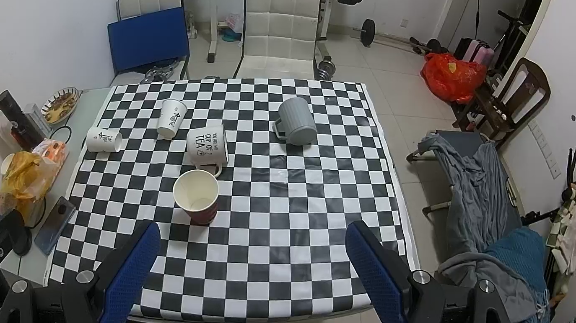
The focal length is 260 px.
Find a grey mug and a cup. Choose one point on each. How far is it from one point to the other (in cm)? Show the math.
Grey mug: pixel (294, 126), depth ≈ 63.4 cm
Cup: pixel (196, 188), depth ≈ 49.1 cm
Gap across the image ≈ 25.1 cm
Depth gap = 63.4 - 49.1 = 14.3 cm
Straight-line distance = sqrt(gap across the image^2 + depth gap^2) = sqrt(25.1^2 + 14.3^2) = 28.9 cm
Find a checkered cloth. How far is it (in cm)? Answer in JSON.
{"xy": [271, 256], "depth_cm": 51.5}
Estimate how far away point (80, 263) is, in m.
0.474
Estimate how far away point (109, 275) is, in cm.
7.6
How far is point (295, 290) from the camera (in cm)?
47.2
